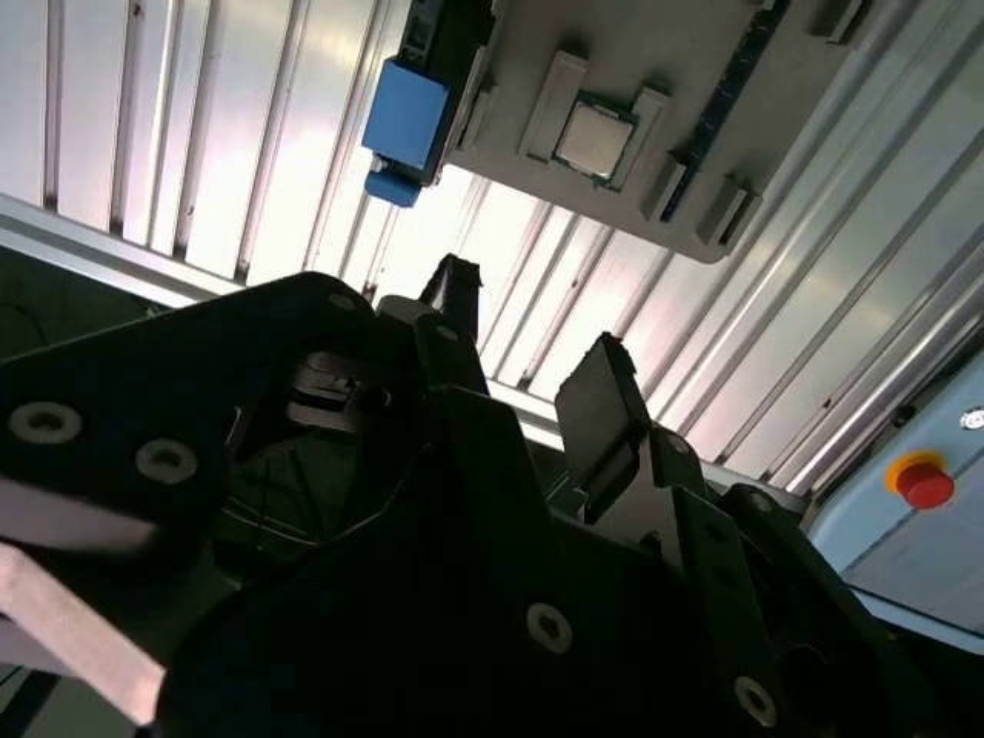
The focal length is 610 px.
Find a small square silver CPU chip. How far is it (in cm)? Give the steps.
Location: (595, 134)
Edge pixels: (579, 169), (607, 111)
Size in the image = √((607 - 579)² + (169 - 111)²) = 64 px
Physical size ≈ 3.2 cm
Depth = focal length × physical size / size in the image = 610 × 3.2 / 64 = 30.5 cm
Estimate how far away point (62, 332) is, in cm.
133.1
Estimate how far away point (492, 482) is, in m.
0.080
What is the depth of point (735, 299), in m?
0.384
